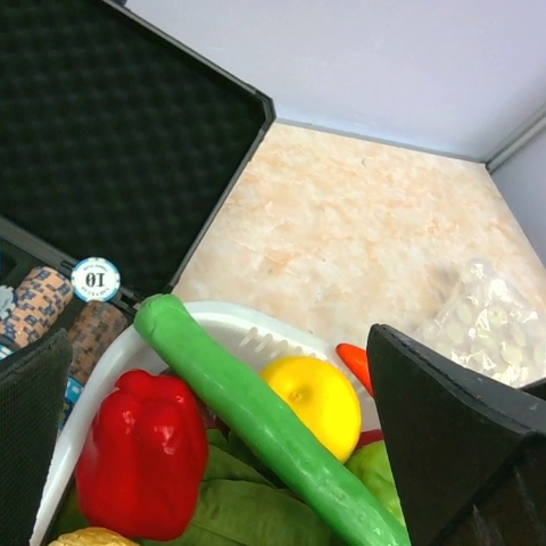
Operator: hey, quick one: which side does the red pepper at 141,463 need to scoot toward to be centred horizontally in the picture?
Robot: right
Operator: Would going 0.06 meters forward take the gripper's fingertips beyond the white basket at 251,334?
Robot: No
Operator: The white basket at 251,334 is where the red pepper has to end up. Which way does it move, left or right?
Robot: right
